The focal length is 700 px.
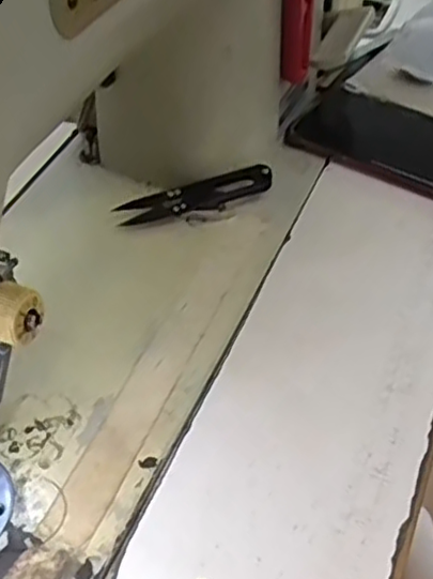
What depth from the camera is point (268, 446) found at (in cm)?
33.4

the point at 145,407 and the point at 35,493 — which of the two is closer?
the point at 35,493

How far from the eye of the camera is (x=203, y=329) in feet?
1.276

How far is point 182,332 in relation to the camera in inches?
15.27

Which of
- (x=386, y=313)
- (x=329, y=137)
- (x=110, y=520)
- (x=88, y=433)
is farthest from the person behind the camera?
(x=329, y=137)

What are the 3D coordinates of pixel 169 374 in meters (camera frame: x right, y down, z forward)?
(-0.025, 0.045, 0.367)

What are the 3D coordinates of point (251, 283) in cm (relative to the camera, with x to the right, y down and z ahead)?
(2.0, -0.2, 41.3)

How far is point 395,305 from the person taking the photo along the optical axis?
398 millimetres

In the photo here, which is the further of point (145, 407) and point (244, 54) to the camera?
point (244, 54)

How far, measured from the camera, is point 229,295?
15.98 inches

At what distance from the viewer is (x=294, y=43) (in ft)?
1.448

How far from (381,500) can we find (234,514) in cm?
6.9

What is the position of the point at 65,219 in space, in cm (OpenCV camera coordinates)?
(-9.5, -4.2, 45.1)

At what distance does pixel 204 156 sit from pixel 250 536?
0.799 feet

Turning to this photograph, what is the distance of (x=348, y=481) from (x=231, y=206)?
0.206 meters

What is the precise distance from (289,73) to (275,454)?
0.245 m

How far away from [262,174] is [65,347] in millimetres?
173

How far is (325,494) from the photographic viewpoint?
1.042ft

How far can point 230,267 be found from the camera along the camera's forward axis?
1.389 feet

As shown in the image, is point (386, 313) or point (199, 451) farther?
point (386, 313)

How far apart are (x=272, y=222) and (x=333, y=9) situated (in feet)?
0.554

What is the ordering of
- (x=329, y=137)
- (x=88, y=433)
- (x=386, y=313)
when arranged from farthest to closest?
(x=329, y=137) → (x=386, y=313) → (x=88, y=433)

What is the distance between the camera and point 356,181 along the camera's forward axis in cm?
47.4
